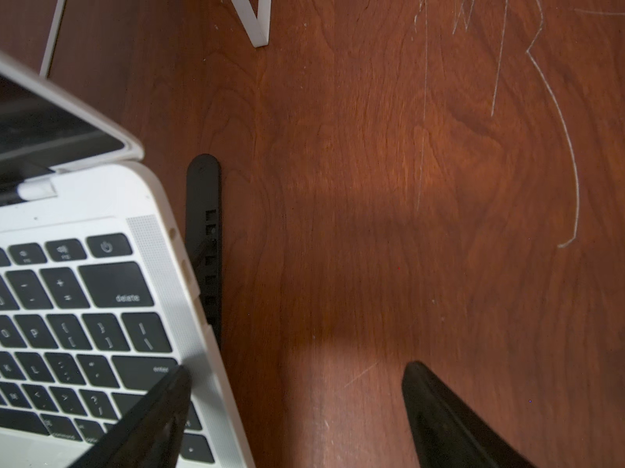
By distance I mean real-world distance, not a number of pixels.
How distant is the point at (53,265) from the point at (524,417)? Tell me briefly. Somewhere around 8.8 inches.
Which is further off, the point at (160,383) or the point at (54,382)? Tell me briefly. The point at (54,382) is the more distant one.
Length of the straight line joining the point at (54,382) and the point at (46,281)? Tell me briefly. I'd say 2.5 inches.
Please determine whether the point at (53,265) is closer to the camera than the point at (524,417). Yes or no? yes
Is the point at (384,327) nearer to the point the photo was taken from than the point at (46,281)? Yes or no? no
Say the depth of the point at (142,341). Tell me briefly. That's 4.2 inches.
